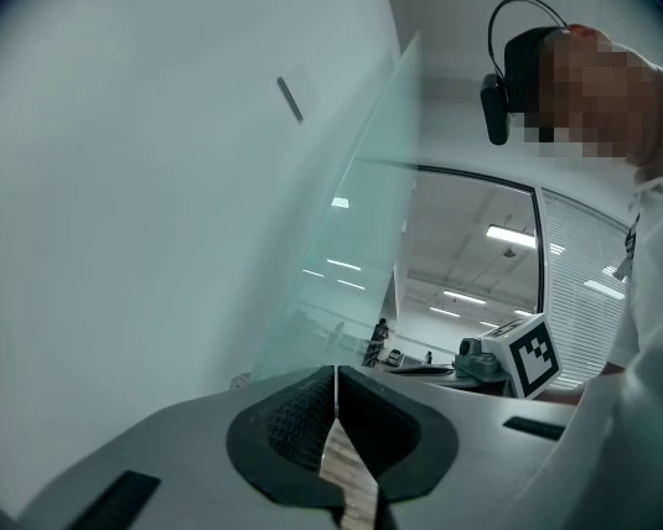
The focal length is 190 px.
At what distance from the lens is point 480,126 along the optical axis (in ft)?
3.262

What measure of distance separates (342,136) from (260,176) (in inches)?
10.56

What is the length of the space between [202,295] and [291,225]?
0.614ft

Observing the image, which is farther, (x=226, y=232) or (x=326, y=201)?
(x=326, y=201)

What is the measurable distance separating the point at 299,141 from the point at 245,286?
0.851 feet

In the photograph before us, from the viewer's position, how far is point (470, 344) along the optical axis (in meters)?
0.173

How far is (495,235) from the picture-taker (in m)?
2.091

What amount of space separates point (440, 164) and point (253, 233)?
146.6cm

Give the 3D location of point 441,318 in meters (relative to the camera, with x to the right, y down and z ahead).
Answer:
(3.260, 1.564, 4.904)

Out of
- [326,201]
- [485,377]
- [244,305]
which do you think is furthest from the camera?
[326,201]

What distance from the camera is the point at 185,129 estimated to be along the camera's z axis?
0.475ft

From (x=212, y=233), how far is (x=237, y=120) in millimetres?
148

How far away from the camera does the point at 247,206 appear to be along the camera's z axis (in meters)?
0.243

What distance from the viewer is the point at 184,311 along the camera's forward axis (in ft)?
0.623

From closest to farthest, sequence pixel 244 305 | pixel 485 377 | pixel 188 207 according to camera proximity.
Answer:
pixel 485 377 → pixel 188 207 → pixel 244 305

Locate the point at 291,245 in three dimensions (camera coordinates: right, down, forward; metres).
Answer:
(-0.073, -0.036, 0.342)

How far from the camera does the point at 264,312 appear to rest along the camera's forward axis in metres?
0.314

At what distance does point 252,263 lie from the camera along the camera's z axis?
272mm

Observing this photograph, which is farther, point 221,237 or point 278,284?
point 278,284

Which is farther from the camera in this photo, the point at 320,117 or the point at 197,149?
the point at 320,117

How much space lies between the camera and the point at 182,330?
190mm

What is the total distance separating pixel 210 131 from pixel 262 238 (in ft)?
0.527

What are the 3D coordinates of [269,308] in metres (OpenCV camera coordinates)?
(-0.112, 0.079, 0.323)
